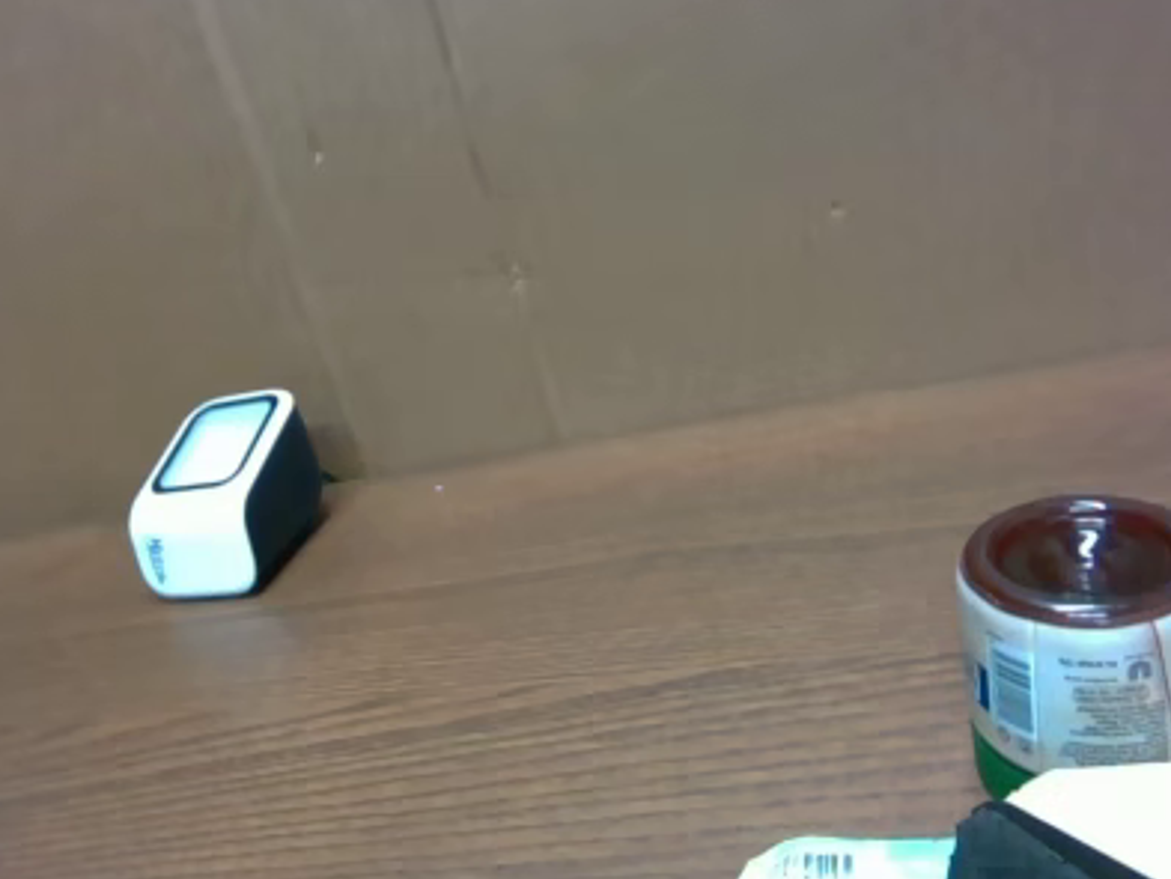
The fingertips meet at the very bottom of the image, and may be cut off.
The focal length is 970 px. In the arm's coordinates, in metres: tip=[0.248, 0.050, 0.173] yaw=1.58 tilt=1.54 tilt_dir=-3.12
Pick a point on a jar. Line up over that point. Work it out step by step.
Jar: at (1097, 582)
Going straight down, the gripper lands: below the picture
Error right in the picture ≈ 0.140 m
Error up in the picture ≈ 0.156 m
Picture right, in the arm's axes = (cos(yaw), sin(yaw)) = (cos(1.58), sin(1.58)) = (-0.009, 1.000)
Picture up, in the arm's axes = (-sin(yaw), cos(yaw)) = (-1.000, -0.009)
Move = error right · picture right + error up · picture up = 0.140 · (-0.009, 1.000) + 0.156 · (-1.000, -0.009) = (-0.157, 0.139) m
Goal = tip + move = (0.248, 0.050) + (-0.157, 0.139) = (0.091, 0.189) m
Length of the move = √((-0.157)² + 0.139²) = 0.210 m
Lined up to begin with (within 0.02 m)? 0.210 ≥ 0.02, so no
